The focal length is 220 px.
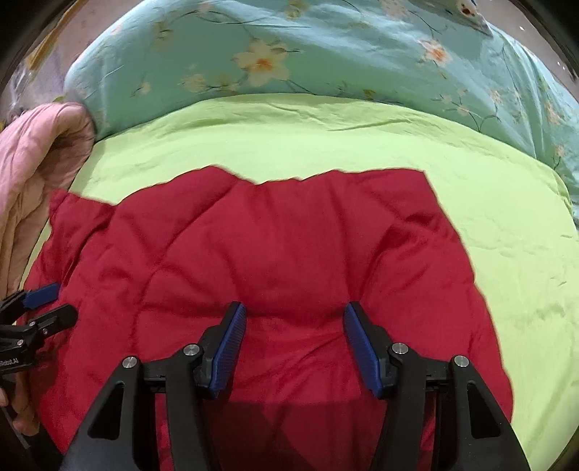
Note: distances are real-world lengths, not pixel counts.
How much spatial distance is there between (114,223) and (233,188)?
107 mm

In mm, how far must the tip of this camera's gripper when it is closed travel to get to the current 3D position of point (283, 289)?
19

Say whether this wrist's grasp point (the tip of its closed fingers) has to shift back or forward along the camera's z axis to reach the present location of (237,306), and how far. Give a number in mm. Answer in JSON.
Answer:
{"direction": "back", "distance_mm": 23}

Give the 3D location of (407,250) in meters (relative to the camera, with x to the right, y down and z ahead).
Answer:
(0.069, 0.003, 0.121)

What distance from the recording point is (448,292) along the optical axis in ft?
0.35

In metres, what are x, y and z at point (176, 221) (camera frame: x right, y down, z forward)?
(-0.078, -0.017, 0.135)

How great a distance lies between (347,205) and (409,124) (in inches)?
12.49

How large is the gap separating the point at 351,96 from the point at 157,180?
38.5cm

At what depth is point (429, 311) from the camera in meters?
0.10

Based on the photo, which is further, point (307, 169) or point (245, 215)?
point (307, 169)

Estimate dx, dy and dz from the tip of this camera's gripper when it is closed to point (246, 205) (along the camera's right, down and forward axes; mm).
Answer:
(-30, -62, 10)

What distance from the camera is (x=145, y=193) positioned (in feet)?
0.49

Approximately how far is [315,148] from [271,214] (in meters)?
0.23

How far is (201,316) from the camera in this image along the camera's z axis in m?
0.12

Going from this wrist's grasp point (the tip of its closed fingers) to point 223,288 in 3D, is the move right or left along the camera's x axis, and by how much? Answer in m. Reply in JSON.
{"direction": "left", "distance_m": 0.039}

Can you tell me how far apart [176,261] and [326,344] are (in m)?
0.10

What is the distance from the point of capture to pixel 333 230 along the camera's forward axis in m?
0.13

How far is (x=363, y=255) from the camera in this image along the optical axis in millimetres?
121

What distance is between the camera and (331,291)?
0.385ft

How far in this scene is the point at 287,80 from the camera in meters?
0.33

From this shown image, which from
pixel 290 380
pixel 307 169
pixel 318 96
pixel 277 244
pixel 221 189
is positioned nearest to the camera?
pixel 290 380

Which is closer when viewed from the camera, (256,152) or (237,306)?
(237,306)

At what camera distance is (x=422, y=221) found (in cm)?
13.2

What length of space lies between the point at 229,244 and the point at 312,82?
0.37 meters

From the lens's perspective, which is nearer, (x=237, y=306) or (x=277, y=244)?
(x=237, y=306)

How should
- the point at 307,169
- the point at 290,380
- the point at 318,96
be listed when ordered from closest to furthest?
the point at 290,380
the point at 307,169
the point at 318,96

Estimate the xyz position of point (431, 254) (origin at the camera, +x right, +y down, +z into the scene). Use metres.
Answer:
(0.087, 0.005, 0.120)
